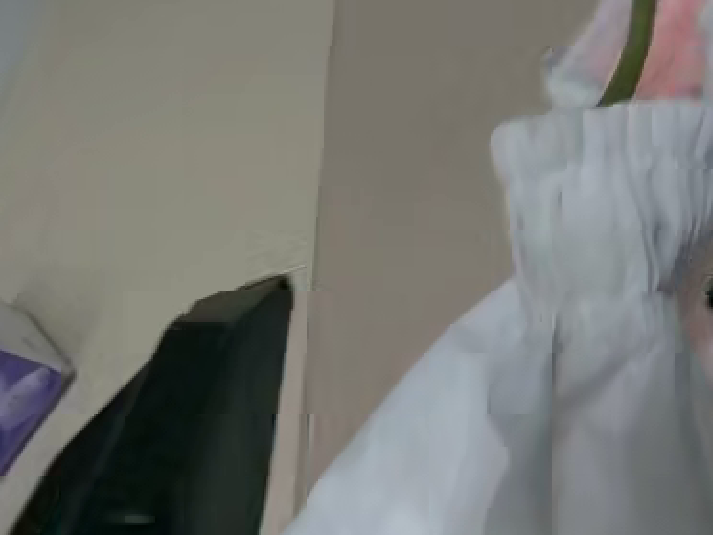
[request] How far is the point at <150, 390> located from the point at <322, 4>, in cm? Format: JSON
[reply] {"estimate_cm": 44.6}
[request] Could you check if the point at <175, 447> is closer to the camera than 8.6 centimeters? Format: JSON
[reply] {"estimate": true}
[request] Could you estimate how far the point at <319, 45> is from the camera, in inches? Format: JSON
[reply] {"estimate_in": 18.1}
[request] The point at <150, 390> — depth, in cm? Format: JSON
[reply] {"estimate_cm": 7.2}
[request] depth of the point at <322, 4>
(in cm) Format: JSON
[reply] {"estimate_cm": 48.1}
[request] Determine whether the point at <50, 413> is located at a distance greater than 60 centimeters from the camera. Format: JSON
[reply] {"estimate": false}
